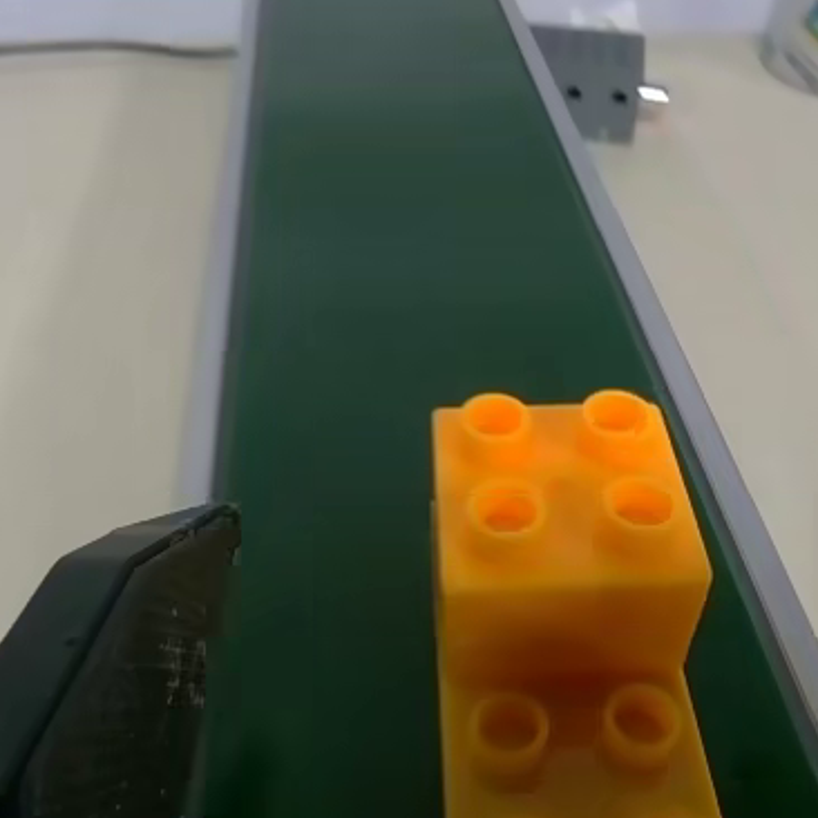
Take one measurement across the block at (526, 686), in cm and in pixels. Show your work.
Physical size: about 2.6 cm
Edges: (441, 690), (684, 680)
Size in the image = sqrt((684 - 441)^2 + (690 - 680)^2) = 243 px
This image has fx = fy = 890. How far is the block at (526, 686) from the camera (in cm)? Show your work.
Depth = focal length * physical size / size in the image = 890 * 2.6 / 243 = 9.5 cm
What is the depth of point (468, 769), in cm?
9.4
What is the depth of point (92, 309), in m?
0.296
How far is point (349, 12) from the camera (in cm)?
28.9
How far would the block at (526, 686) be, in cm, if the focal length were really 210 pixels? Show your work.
Depth = focal length * physical size / size in the image = 210 * 2.6 / 243 = 2.2 cm
